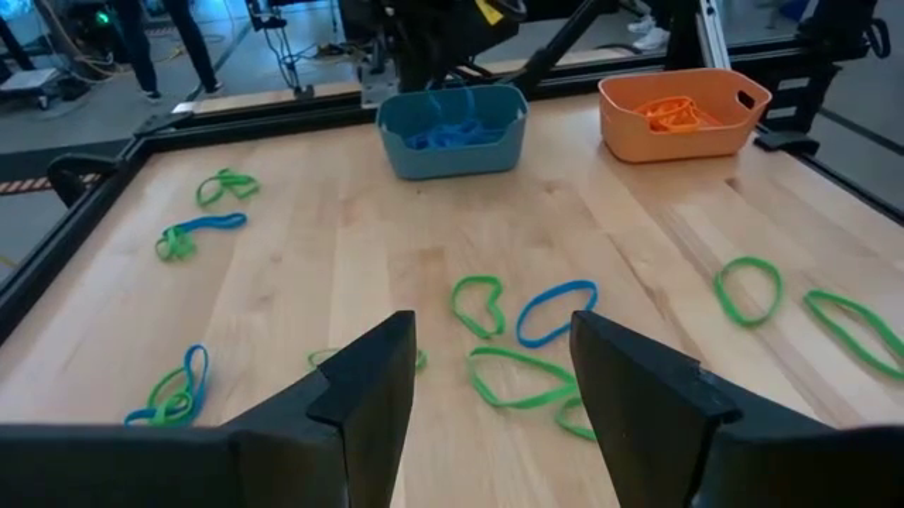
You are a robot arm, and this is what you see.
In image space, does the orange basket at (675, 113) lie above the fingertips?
yes
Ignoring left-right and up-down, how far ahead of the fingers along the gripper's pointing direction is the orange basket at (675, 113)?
around 0.393 m
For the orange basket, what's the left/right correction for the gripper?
right 0.214 m
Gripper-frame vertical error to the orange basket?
up 0.036 m
